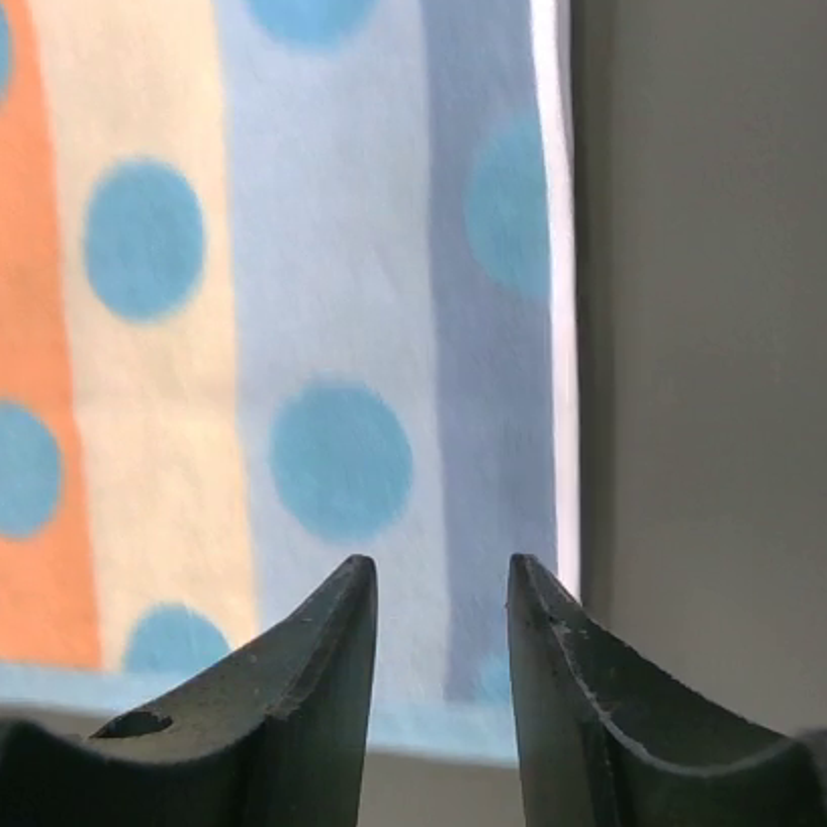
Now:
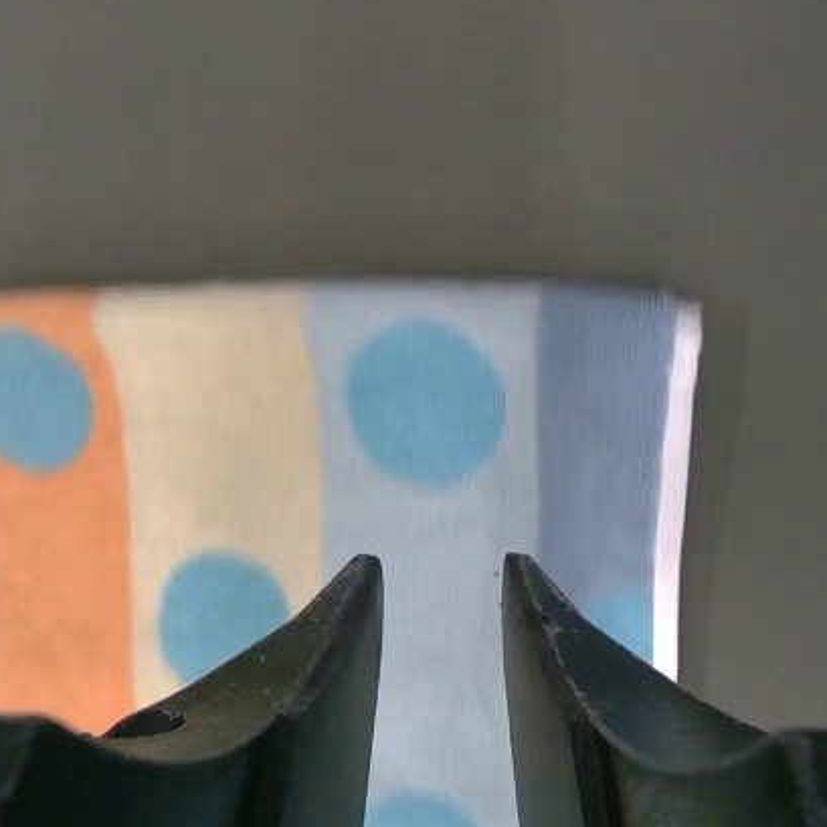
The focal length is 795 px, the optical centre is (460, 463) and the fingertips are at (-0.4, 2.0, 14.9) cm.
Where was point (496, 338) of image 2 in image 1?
out of view
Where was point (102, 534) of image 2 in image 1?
[29, 173]
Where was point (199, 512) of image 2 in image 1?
[112, 124]
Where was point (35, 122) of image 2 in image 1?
out of view
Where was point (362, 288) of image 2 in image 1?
out of view
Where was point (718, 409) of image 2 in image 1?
out of view
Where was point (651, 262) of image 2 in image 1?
out of view
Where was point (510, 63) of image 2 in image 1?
out of view
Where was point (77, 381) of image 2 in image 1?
out of view
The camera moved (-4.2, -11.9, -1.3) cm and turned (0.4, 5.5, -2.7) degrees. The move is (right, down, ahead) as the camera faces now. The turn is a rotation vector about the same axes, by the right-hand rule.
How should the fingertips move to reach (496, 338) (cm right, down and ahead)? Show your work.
Match in image 1: out of view, so can't triangulate
Depth ≈ 21.1 cm
Right of the camera = (x − centre x) × depth ÷ focal length = (496 − 460) × 21.1 ÷ 795 = 1.0 cm
Down from the camera = (y − centre y) × depth ÷ focal length = (338 − 463) × 21.1 ÷ 795 = -3.3 cm
From the fingertips = (right, down, depth) − fingertips = (1.0, -3.3, 21.1) − (-0.4, 2.0, 14.9) = (1.4, -5.3, 6.2) cm
Between the fingers? no
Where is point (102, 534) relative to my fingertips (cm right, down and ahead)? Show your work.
Match in image 1: (29, 173)
Lens distortion: small
Corrected for the turn = (29, 173) rotated by (-0.4, -5.5, 2.7) degrees = (-59, 139)
Disparity in y = 139 − 534 = -395 px
Pixels from centre = 139 − 463 = -324 px
Depth = (focal length × move down − pixels from centre × move ahead) ÷ disparity = (795 × (-11.9) − (-324) × (-1.3)) ÷ (-395) = (-9460.5 − 421.2) ÷ (-395) = -9881.7 ÷ (-395) = 25.0 cm
Right of the camera ≈ -11.4 cm
Down from the camera ≈ 2.3 cm
From the fingertips = (right, down, depth) − fingertips = (-11.4, 2.3, 25.0) − (-0.4, 2.0, 14.9) = (-11.0, 0.3, 10.1) cm
Between the fingers? no
